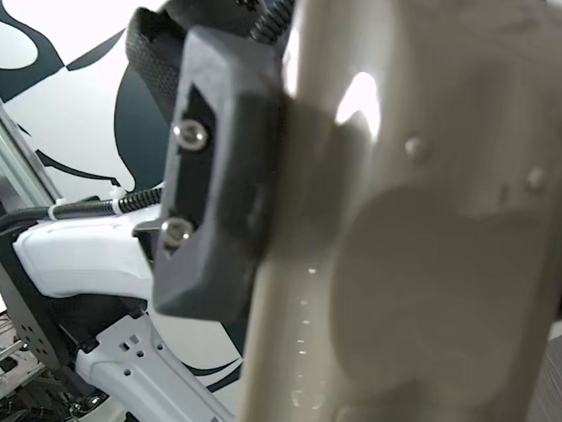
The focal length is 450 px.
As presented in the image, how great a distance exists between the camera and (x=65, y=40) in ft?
2.321

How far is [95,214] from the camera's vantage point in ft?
1.172

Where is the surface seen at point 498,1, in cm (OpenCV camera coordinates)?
(3.2, -2.9, 6.3)

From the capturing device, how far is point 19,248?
1.312ft

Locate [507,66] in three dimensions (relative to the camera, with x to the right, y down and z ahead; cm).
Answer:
(3.2, -1.9, 5.9)

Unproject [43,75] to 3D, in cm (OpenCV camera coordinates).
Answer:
(-31.0, -16.8, 72.6)

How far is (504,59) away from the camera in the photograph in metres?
0.059

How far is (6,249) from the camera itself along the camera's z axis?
410 millimetres

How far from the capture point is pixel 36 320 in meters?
0.418

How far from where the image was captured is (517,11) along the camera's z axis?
0.063 metres

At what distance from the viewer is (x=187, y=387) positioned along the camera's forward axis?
1.410 ft

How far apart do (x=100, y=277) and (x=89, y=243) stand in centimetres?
2.4

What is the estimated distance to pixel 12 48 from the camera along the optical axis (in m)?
0.725
